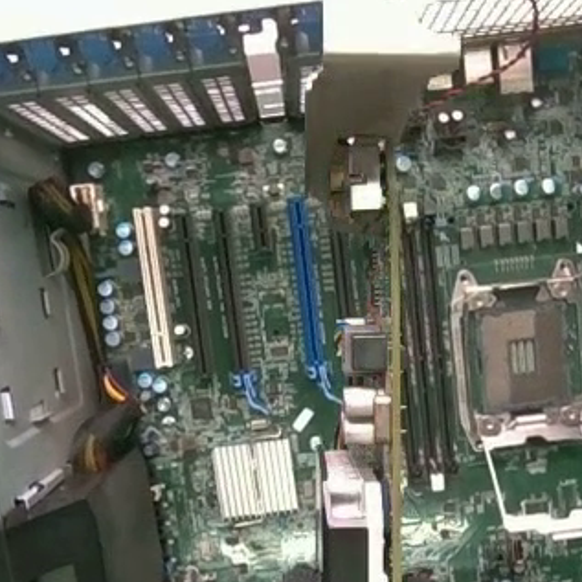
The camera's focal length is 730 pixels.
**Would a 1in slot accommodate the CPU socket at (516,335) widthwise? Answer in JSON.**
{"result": false}

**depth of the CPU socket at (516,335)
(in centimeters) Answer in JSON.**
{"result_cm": 40.3}

